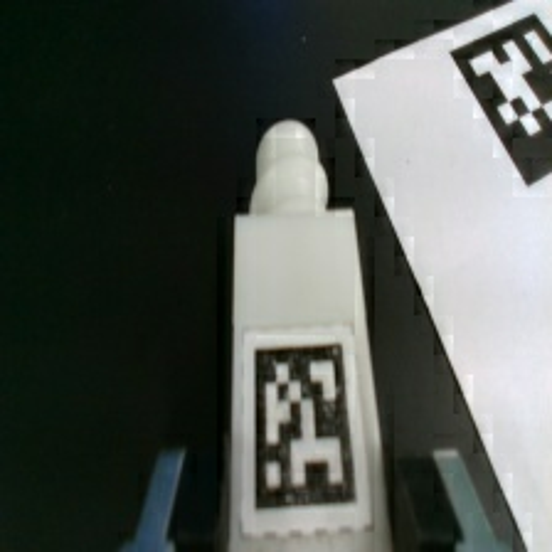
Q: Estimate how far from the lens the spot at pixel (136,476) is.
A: Approximately 10.8 cm
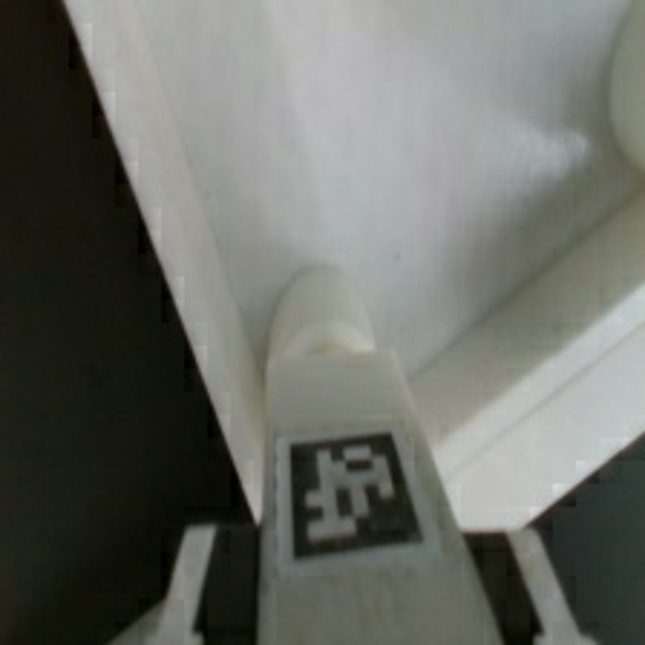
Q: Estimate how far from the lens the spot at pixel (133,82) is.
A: Approximately 10.1 cm
